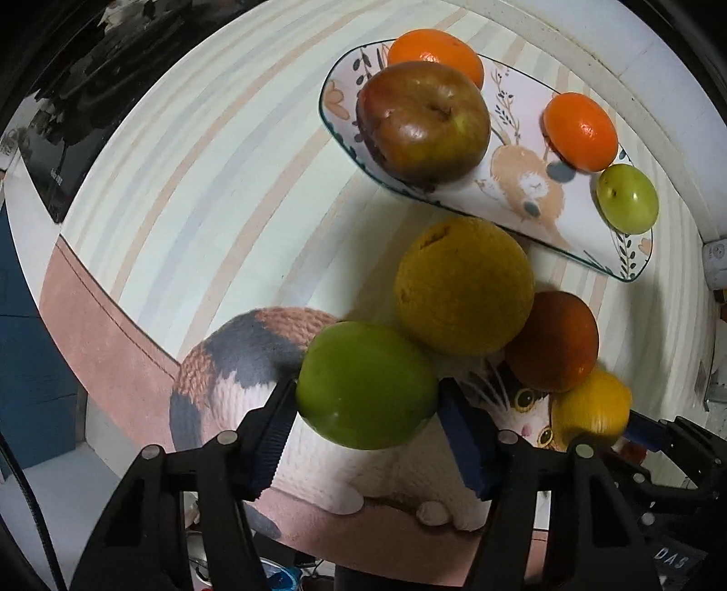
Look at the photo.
Input: What is the depth value of the spot at pixel [301, 99]?
Output: 6.0 in
Input: Looking at this photo, what's the depth of the spot at pixel [361, 318]?
Output: 5.7 in
Input: Need depth of the spot at pixel [379, 401] from the camera.
Output: 3.7 in
Input: what depth is the spot at pixel [188, 181] at
Output: 5.7 in
Input: How far away from the viewer does the spot at pixel [321, 233] sit?
Output: 5.8 in
Input: what is the distance from camera to the spot at pixel [515, 384] minus the distance to the spot at pixel [440, 154]
Output: 2.0 in
Input: How far is the spot at pixel [515, 384] away from the spot at pixel [188, 181]?
Output: 9.8 in
